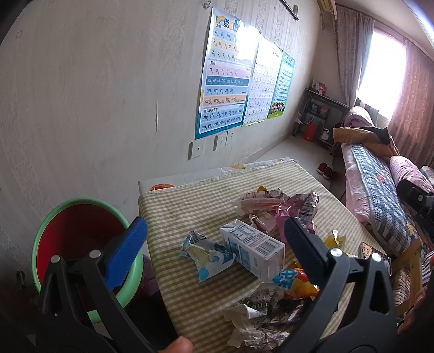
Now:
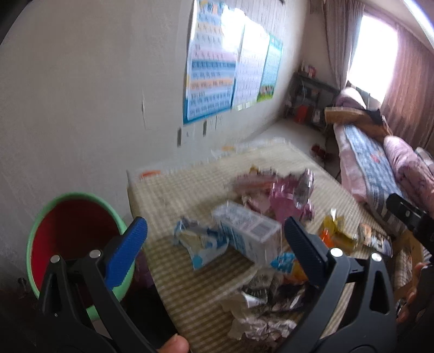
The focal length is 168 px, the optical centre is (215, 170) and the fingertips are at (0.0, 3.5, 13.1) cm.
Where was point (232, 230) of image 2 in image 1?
[239, 247]
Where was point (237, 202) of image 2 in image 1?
[244, 220]
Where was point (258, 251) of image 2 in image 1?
[262, 267]
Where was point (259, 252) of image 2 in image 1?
[263, 268]
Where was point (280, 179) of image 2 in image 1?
[287, 198]
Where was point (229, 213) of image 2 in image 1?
[237, 229]
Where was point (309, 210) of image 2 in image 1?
[313, 229]
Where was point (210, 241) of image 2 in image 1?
[217, 255]
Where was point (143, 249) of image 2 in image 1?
[151, 258]
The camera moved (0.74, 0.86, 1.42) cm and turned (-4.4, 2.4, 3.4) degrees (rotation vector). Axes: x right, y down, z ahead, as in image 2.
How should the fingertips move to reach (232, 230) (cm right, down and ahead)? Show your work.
Same point in image 1: (239, 247)
Lens distortion: small
Without the rotation = (239, 247) rotated by (4.4, -2.4, -3.4) degrees = (235, 230)
Shift in x = 235 - 232 = 3 px, too small to triangulate
Depth ≈ 21.2 cm
Right of the camera ≈ 2.2 cm
Down from the camera ≈ 8.0 cm
Offset = (right, down, depth) - fingertips = (2.2, 8.0, 21.2) - (0.0, 3.5, 13.1) = (2.2, 4.5, 8.1) cm
Between the fingers? no
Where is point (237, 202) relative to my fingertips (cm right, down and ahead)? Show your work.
Same point in image 1: (244, 220)
Lens distortion: small
Without the rotation = (244, 220) rotated by (4.4, -2.4, -3.4) degrees = (239, 204)
Shift in x = 239 - 237 = 2 px, too small to triangulate
Depth ≈ 33.1 cm
Right of the camera = (x - centre x) * depth / focal length = (237 - 215) * 33.1 / 168 = 4.3 cm
Down from the camera = (y - centre y) * depth / focal length = (202 - 170) * 33.1 / 168 = 6.3 cm
Offset = (right, down, depth) - fingertips = (4.3, 6.3, 33.1) - (0.0, 3.5, 13.1) = (4.3, 2.8, 20.0) cm
Between the fingers? no
